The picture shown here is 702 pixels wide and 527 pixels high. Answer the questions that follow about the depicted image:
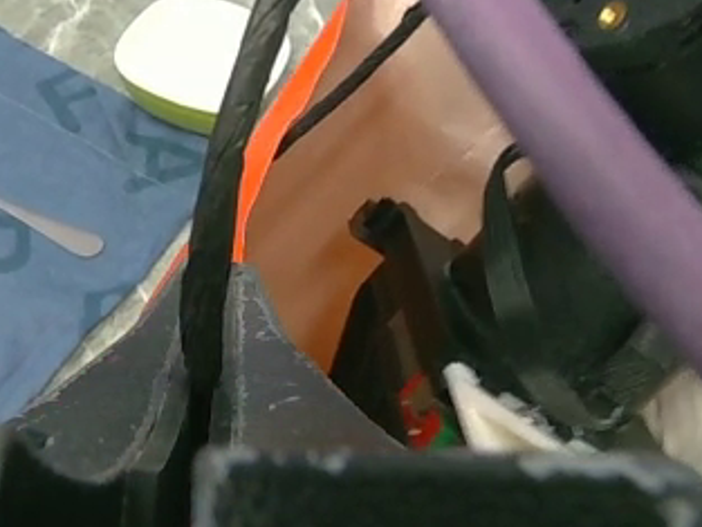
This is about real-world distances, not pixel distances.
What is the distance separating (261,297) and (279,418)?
0.044 m

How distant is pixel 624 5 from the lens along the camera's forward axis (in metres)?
0.128

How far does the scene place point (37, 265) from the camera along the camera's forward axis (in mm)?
483

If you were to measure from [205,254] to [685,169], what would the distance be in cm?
11.6

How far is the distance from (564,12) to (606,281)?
2.93 inches

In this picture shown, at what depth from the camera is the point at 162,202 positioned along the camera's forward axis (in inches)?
20.73

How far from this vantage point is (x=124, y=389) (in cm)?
9.1

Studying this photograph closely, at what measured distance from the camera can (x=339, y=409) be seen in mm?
88

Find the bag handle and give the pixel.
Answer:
(283, 16)

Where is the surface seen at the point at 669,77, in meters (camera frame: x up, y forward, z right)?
(0.028, 0.136, 0.048)

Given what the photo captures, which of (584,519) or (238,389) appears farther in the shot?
(238,389)

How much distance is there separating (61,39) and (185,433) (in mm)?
576

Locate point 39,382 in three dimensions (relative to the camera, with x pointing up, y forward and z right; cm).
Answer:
(-6.1, 44.5, -16.1)

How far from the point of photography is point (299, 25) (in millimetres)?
653

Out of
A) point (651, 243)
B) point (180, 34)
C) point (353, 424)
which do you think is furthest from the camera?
point (180, 34)

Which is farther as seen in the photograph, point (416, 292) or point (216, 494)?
point (416, 292)

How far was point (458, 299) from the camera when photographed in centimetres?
20.3

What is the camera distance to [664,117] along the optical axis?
6.05 inches
